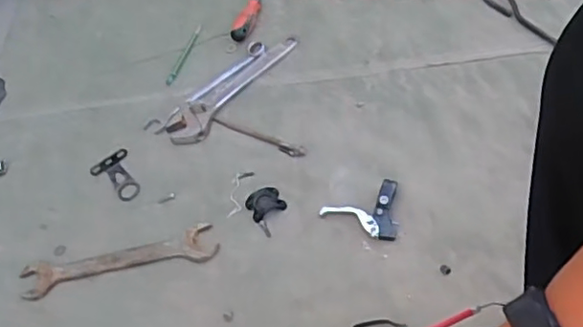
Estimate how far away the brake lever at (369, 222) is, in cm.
80.6
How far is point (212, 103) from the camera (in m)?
0.994
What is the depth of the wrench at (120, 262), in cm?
80.8
